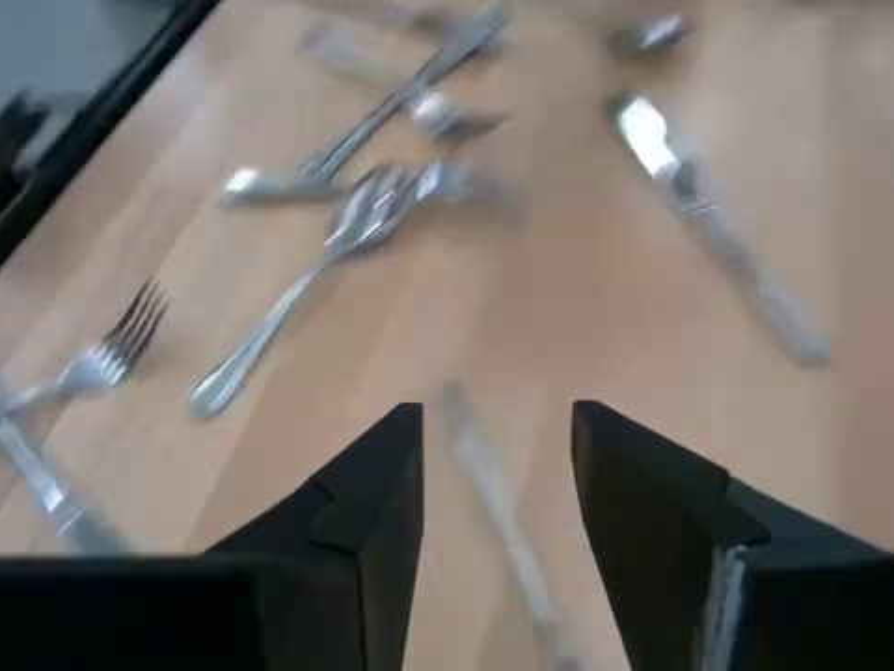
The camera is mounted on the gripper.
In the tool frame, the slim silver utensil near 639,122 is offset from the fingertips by 0.123 m right, 0.045 m up and 0.335 m forward.
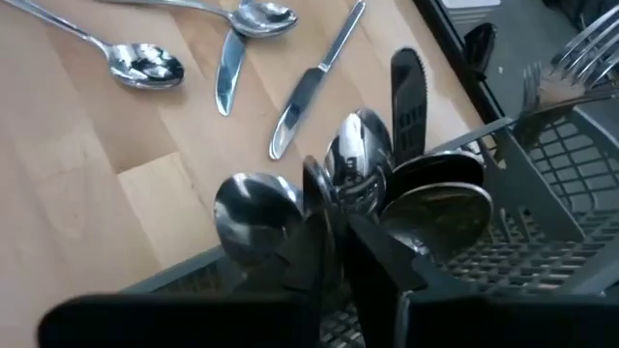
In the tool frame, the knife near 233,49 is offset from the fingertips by 0.079 m left, 0.059 m up and 0.212 m forward.
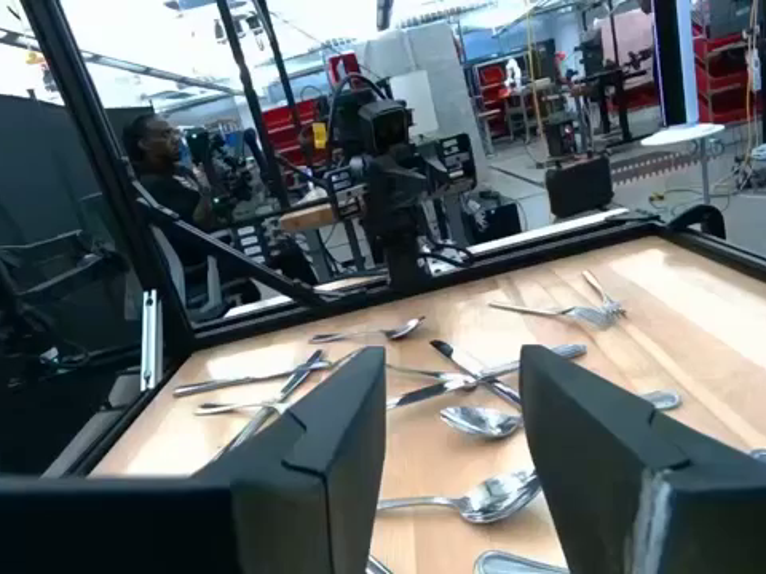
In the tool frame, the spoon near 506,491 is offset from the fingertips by 0.050 m right, 0.174 m down and 0.155 m forward.
